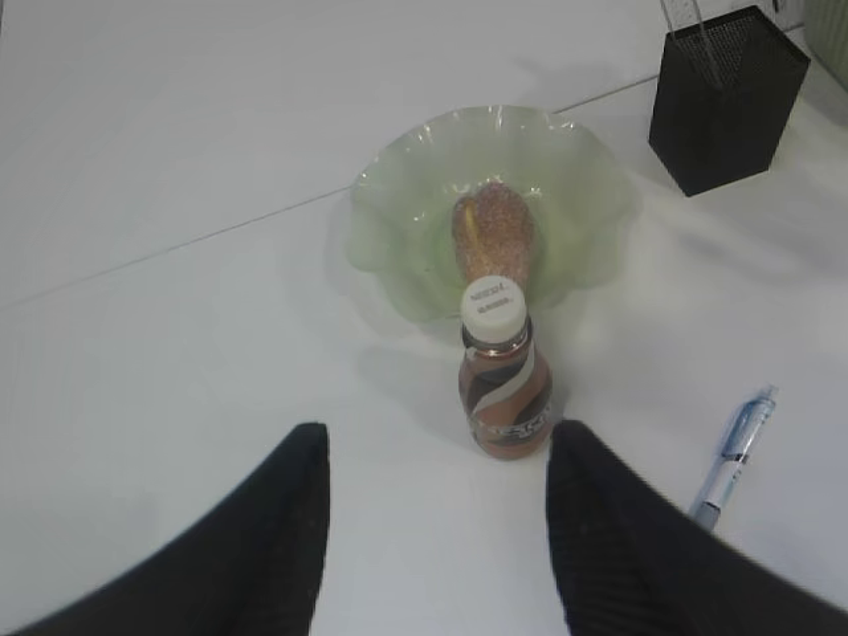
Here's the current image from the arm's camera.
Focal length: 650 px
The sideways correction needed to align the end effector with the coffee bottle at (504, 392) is 40 millimeters to the right.
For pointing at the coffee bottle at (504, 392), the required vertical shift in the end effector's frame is down.
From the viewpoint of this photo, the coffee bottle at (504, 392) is 362 millimeters away.
